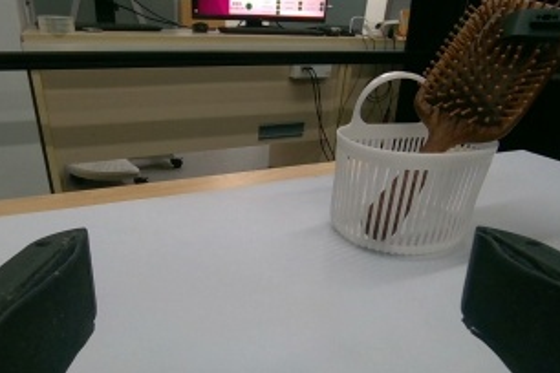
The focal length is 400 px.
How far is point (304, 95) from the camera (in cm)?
160.3
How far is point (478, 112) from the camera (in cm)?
31.5
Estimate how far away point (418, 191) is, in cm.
30.9
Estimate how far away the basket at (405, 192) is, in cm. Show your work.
Actual span: about 12.1 cm
Edge pixels: (337, 142), (478, 192)
Apparent span = sqrt((478 - 337)^2 + (192 - 142)^2) = 150 px
Distance from the camera = focal length * actual span / apparent span = 400 * 12.1 / 150 = 32.3 cm
